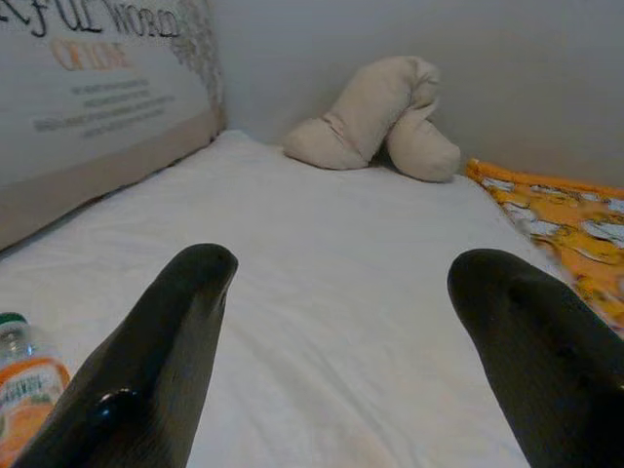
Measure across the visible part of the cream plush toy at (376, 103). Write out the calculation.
True size: about 25.2 cm
Opposite edges: (370, 160), (382, 60)
Apparent size = sqrt((382 - 370)^2 + (160 - 60)^2) = 101 px
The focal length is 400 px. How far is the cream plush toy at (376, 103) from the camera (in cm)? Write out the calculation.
Depth = focal length * true size / apparent size = 400 * 25.2 / 101 = 99.8 cm
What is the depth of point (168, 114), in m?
0.840
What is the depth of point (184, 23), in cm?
95.8
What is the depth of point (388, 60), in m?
0.998
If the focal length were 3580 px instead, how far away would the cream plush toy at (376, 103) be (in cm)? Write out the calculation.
Depth = focal length * true size / apparent size = 3580 * 25.2 / 101 = 893.2 cm
